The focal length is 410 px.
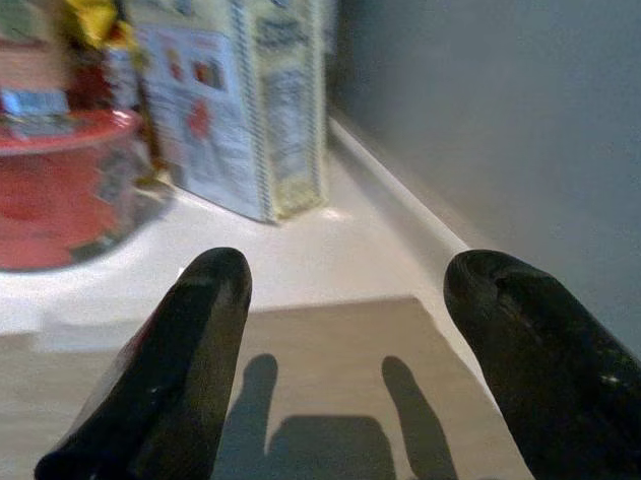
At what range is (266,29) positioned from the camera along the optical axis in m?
0.260

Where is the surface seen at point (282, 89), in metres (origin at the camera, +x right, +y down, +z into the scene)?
(-0.027, -0.108, 0.290)

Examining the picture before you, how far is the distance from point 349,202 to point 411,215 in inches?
3.25

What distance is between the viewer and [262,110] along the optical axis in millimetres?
285

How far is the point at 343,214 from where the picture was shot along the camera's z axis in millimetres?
353

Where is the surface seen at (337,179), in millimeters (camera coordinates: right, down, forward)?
(17, -62, 415)

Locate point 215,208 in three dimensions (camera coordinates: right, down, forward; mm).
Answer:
(-91, -27, 353)

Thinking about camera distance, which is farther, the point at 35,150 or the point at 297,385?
the point at 35,150

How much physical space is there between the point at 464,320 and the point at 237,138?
0.784 feet

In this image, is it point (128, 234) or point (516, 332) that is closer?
point (516, 332)

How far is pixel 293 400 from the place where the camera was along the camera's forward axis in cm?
18.5

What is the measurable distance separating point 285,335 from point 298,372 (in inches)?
1.06

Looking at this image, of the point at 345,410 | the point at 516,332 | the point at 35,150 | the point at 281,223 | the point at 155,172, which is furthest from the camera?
the point at 155,172

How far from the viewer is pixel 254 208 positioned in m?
0.325

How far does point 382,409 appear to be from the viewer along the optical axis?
184mm

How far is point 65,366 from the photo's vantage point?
19.3 cm

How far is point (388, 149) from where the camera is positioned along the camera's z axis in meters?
0.365

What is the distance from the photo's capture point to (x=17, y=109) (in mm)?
254

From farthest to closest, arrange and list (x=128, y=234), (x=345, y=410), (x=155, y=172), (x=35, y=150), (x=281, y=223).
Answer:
1. (x=155, y=172)
2. (x=281, y=223)
3. (x=128, y=234)
4. (x=35, y=150)
5. (x=345, y=410)

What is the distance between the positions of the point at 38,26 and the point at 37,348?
18.8cm

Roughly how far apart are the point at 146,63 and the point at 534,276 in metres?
0.337

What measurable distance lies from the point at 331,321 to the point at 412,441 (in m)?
0.080

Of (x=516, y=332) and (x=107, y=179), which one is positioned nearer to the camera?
(x=516, y=332)
